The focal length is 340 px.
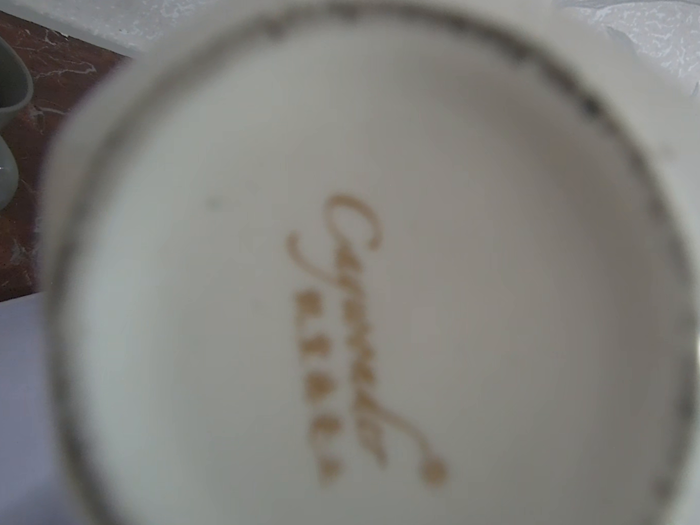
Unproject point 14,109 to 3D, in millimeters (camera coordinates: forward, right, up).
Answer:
(256, -215, 94)

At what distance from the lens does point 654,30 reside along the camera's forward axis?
0.52 m

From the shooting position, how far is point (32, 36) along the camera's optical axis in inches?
17.19

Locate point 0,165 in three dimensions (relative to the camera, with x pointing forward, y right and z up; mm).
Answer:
(250, -216, 58)

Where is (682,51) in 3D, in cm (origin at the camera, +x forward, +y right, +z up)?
(50.6, 58.0, 34.5)

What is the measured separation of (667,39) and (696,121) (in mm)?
145

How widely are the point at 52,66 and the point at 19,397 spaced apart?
350 millimetres

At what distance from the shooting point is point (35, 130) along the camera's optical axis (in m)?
0.39

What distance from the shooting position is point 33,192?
362 mm

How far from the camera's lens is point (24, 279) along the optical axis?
32.6 cm

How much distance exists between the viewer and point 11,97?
27.2cm

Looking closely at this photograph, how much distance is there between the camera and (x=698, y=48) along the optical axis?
0.50 meters

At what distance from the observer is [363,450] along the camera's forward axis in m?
0.06

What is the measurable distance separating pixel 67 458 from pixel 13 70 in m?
0.31

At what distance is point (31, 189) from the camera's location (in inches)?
14.25
